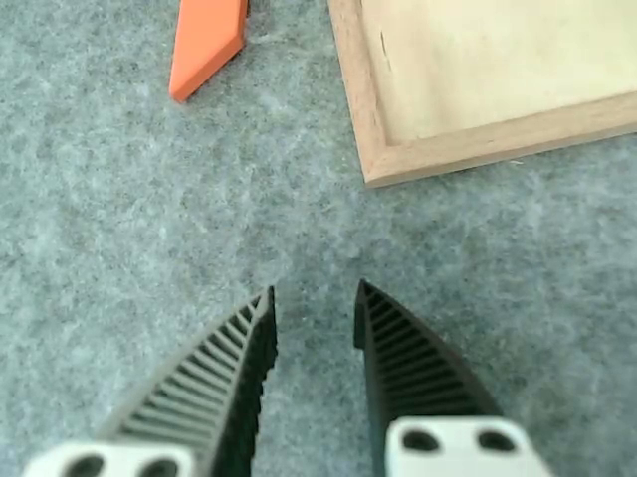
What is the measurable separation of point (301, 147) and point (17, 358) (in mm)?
128

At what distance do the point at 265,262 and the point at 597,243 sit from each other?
0.104 metres

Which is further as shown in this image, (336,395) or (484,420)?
(336,395)

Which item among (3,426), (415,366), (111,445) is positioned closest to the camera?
(111,445)

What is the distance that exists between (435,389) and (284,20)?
14.6 centimetres

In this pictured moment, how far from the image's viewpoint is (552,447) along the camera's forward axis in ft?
0.415

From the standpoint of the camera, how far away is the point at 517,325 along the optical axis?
5.34 inches

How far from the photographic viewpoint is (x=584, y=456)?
125 mm

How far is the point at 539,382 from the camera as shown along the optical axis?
0.131 metres

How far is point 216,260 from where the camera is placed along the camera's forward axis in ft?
0.518

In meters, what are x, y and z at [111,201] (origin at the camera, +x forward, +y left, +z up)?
(0.170, 0.077, 0.014)

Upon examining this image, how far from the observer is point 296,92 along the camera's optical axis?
0.166m

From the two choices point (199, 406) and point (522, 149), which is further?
point (522, 149)

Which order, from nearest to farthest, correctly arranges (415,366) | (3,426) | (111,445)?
(111,445)
(415,366)
(3,426)

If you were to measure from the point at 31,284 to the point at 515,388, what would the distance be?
0.171 metres

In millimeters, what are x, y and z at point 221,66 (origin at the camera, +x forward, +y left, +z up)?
(174, 37, 67)

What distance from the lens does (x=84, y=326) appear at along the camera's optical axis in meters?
0.161

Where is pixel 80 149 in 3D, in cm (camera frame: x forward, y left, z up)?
(17.7, 9.3, 3.5)

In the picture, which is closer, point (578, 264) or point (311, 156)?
point (578, 264)

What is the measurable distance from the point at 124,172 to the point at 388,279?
0.107 metres

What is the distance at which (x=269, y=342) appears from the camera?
0.120 metres

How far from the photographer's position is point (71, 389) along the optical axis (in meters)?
0.157
